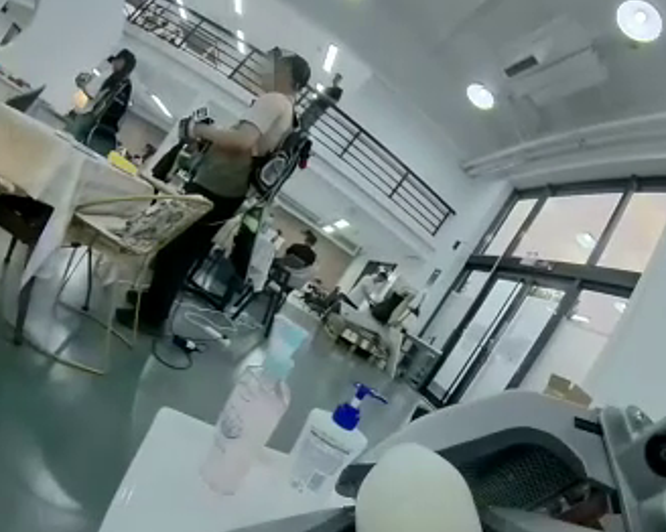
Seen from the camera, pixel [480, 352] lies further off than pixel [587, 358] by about 1.44 m.
